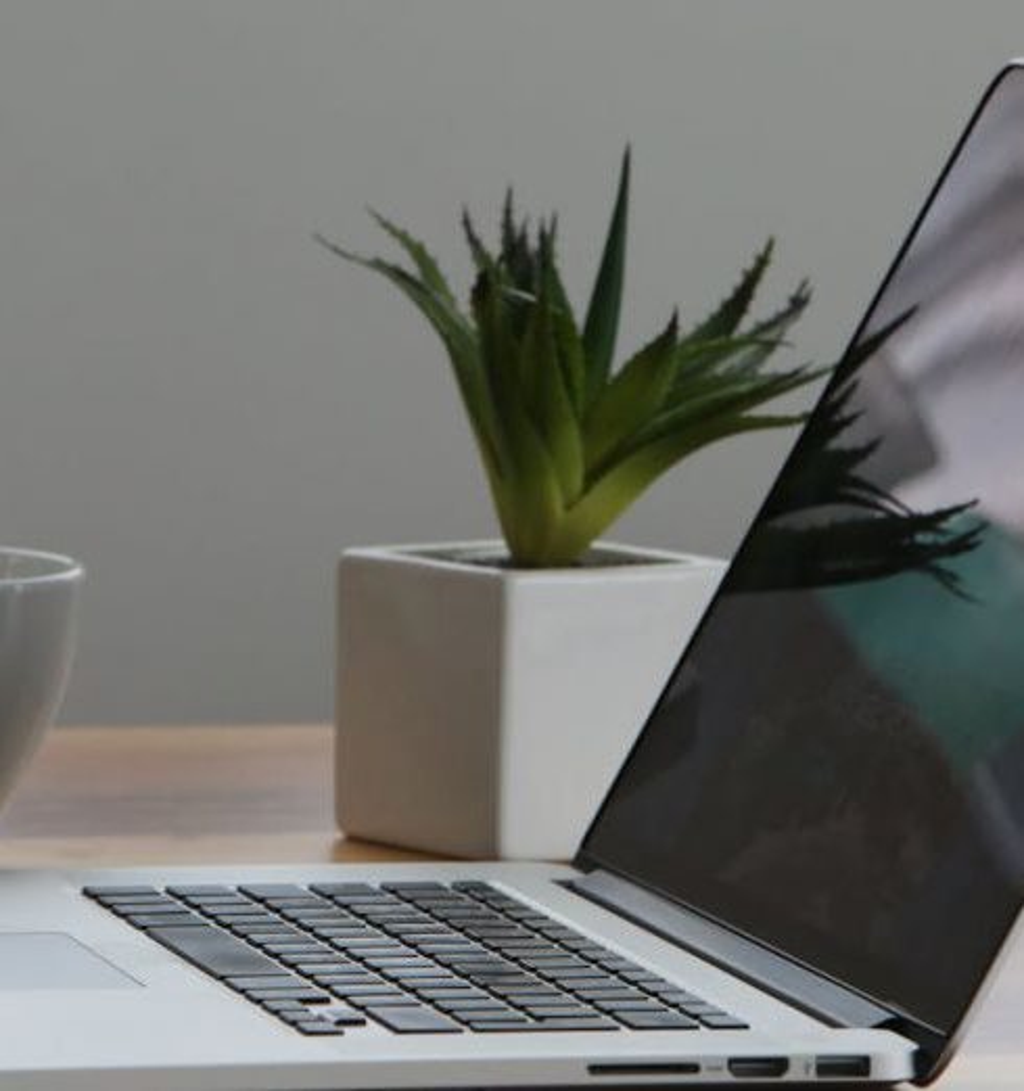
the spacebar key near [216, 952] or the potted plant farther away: potted plant
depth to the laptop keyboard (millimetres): 1119
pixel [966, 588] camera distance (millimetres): 1157
